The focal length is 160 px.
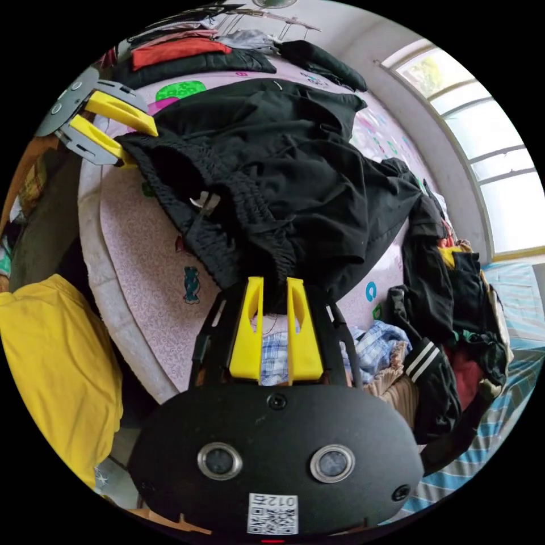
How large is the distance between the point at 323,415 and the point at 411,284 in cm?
53.6

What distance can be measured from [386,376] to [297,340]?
282mm

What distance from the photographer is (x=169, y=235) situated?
18.9cm

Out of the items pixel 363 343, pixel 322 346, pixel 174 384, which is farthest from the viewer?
pixel 363 343

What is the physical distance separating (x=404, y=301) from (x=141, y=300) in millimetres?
567

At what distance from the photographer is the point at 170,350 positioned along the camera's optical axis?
0.581 feet

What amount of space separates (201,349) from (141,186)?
261 mm

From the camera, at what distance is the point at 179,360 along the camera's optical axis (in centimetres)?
18.0

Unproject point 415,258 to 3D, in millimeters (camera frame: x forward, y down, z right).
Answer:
(403, -61, 477)

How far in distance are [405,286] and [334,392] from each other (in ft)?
1.567

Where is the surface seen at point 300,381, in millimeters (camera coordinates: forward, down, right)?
(57, 43, 11)

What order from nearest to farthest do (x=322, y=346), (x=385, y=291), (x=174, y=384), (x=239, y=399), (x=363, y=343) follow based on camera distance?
(x=239, y=399), (x=322, y=346), (x=174, y=384), (x=363, y=343), (x=385, y=291)

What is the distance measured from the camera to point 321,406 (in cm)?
4.1

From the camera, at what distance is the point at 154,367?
167 millimetres

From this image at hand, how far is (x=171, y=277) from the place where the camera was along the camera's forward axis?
0.616 feet

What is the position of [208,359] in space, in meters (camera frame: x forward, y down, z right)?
(0.061, 0.036, -0.028)

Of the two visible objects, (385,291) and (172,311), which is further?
(385,291)

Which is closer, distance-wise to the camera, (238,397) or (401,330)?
(238,397)

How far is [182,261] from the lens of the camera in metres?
0.195

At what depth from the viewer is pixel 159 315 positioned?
178mm

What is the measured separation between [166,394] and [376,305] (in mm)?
458

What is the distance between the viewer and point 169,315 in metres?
0.183

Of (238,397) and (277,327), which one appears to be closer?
(238,397)
